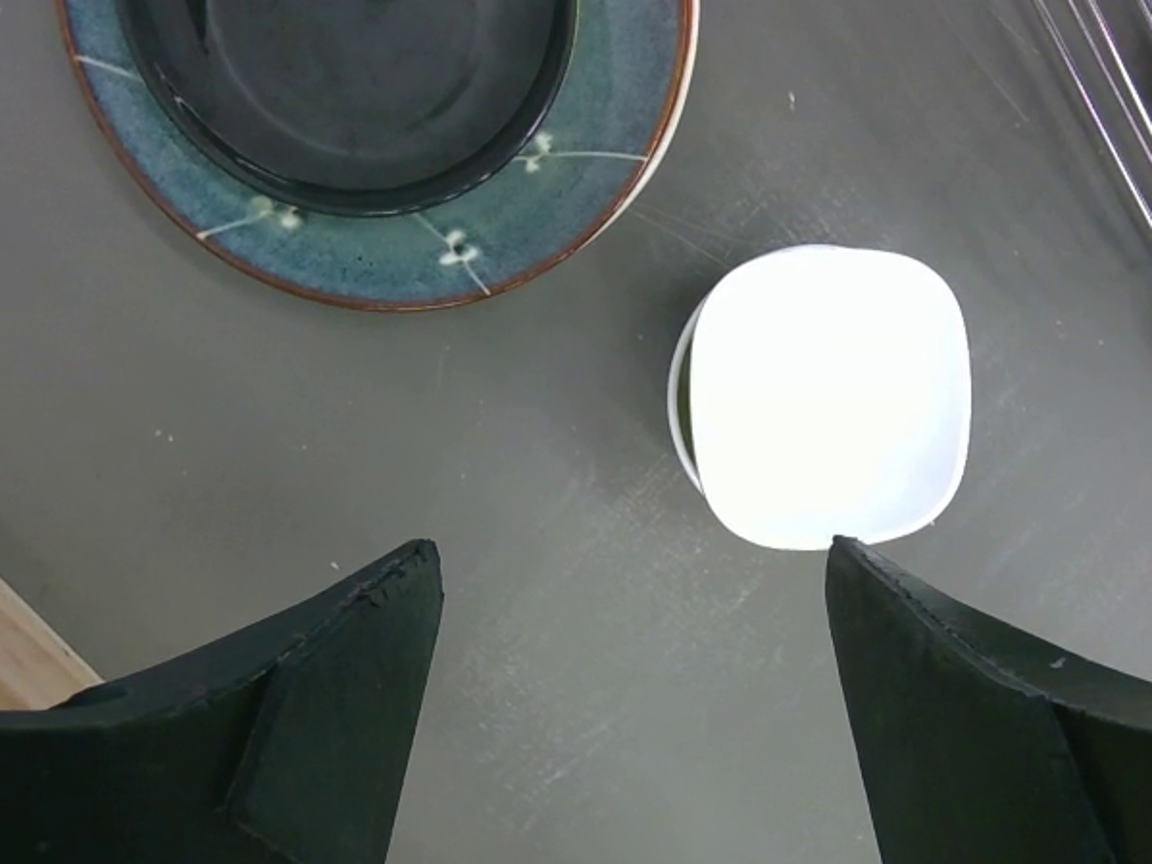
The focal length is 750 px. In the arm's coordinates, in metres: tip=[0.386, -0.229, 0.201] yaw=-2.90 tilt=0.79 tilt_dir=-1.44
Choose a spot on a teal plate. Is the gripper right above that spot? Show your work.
Teal plate: pixel (475, 247)
Going straight down, the gripper lands at: (593, 468)
Gap right in the picture ≈ -0.043 m
Gap up in the picture ≈ 0.088 m
Picture right, in the arm's axes = (cos(yaw), sin(yaw)) = (cos(-2.90), sin(-2.90)) = (-0.971, -0.239)
Picture up, in the arm's axes = (-sin(yaw), cos(yaw)) = (0.239, -0.971)
Move = gap right × picture right + gap up × picture up = -0.043 × (-0.971, -0.239) + 0.088 × (0.239, -0.971) = (0.063, -0.075) m
New position = tip + move = (0.386, -0.229) + (0.063, -0.075) = (0.449, -0.304) m
Length of the move = √(0.063² + (-0.075)²) = 0.098 m
Lined up (within 0.02 m)? 0.098 ≥ 0.02, so no
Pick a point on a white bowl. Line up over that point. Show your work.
White bowl: pixel (831, 353)
Going straight down, the gripper lands at: (593, 468)
Gap right in the picture ≈ 0.080 m
Gap up in the picture ≈ 0.046 m
Picture right, in the arm's axes = (cos(yaw), sin(yaw)) = (cos(-2.90), sin(-2.90)) = (-0.971, -0.239)
Picture up, in the arm's axes = (-sin(yaw), cos(yaw)) = (0.239, -0.971)
Move = gap right × picture right + gap up × picture up = 0.080 × (-0.971, -0.239) + 0.046 × (0.239, -0.971) = (-0.067, -0.064) m
New position = tip + move = (0.386, -0.229) + (-0.067, -0.064) = (0.319, -0.293) m
Length of the move = √((-0.067)² + (-0.064)²) = 0.093 m
Already lined up (within 0.02 m)? 0.093 ≥ 0.02, so no
